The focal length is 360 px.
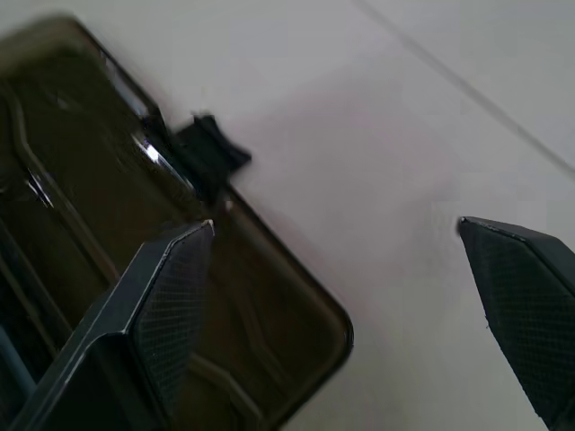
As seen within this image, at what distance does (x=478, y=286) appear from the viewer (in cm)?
9.2

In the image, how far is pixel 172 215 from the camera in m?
0.157

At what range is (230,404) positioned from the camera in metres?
0.123

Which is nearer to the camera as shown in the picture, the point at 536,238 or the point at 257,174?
the point at 536,238

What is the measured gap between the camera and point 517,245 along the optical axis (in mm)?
75

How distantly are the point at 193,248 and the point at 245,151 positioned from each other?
0.096 m

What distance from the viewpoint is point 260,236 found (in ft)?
0.496

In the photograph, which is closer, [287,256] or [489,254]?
[489,254]

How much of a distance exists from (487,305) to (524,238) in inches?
0.84

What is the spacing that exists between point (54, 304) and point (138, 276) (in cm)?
10.0

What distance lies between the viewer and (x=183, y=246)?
81 millimetres

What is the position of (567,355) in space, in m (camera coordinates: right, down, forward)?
(0.050, 0.025, 0.062)

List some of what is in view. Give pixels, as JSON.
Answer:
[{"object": "lid", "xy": [107, 233]}]

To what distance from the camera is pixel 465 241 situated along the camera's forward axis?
0.098m

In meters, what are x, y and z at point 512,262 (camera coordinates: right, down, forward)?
(0.050, 0.010, 0.076)

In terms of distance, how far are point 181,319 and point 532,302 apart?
7.2 cm

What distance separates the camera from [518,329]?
0.244ft

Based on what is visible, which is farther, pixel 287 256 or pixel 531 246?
pixel 287 256
